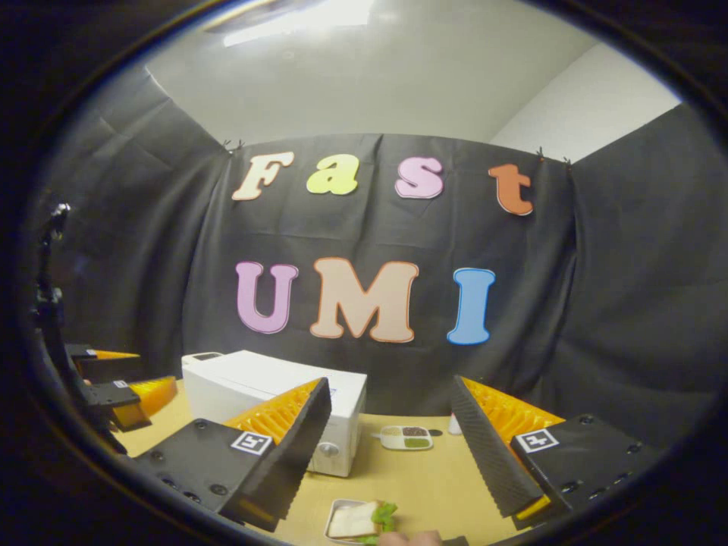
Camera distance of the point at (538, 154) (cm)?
84

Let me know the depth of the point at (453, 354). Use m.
0.74

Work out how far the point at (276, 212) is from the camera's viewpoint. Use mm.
926

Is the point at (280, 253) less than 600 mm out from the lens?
Nope.

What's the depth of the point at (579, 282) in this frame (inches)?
26

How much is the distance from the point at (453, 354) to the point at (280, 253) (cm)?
75

